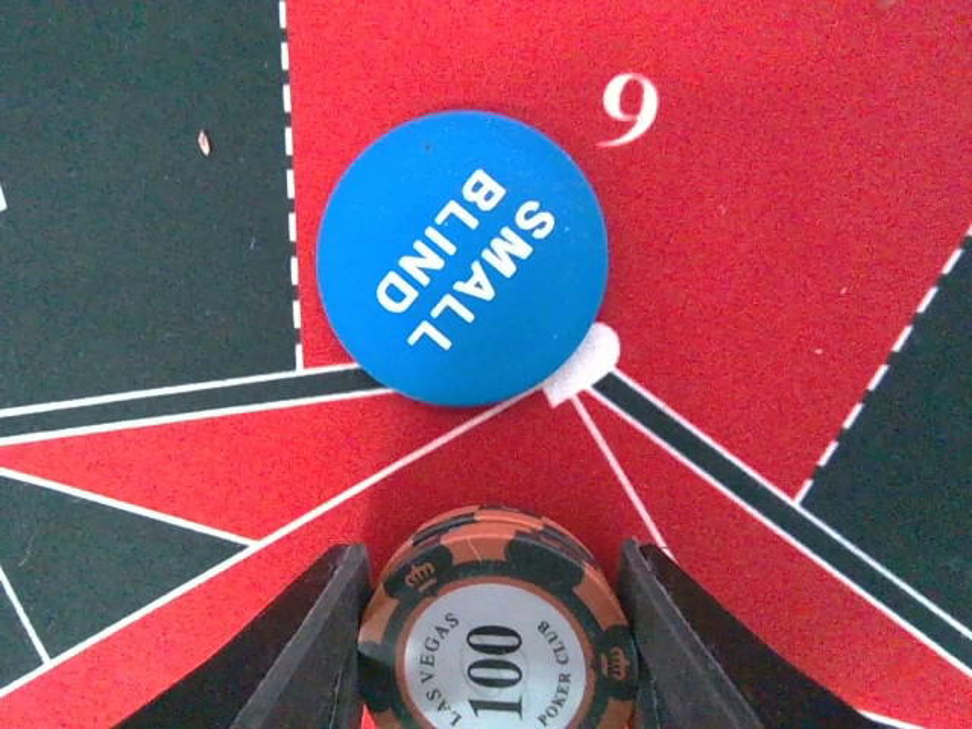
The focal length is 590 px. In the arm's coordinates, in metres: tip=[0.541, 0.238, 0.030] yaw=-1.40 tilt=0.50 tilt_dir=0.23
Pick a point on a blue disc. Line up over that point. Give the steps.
Blue disc: at (463, 239)
Where the gripper would land: (492, 578)
Offset right in the picture ≈ -0.005 m
Offset up in the picture ≈ 0.056 m
Picture right, in the arm's axes = (cos(yaw), sin(yaw)) = (cos(-1.40), sin(-1.40)) = (0.170, -0.985)
Picture up, in the arm's axes = (-sin(yaw), cos(yaw)) = (0.985, 0.170)
Move = offset right × picture right + offset up × picture up = -0.005 × (0.170, -0.985) + 0.056 × (0.985, 0.170) = (0.054, 0.014) m
New position = tip + move = (0.541, 0.238) + (0.054, 0.014) = (0.595, 0.252) m
Distance to move = √(0.054² + 0.014²) = 0.056 m
Lined up before moving (within 0.02 m)? 0.056 ≥ 0.02, so no
